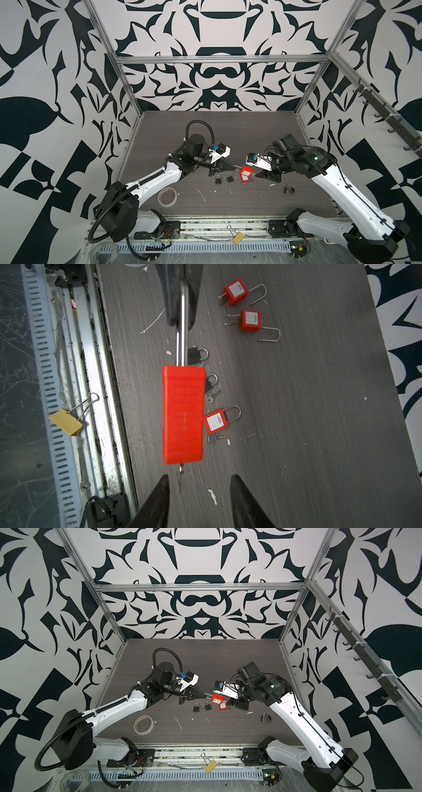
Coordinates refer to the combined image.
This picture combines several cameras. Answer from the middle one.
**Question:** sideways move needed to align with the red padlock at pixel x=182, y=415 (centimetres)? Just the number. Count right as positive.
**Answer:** -0.8

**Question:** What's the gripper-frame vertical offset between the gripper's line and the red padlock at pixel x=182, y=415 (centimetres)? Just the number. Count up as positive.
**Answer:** 4.9

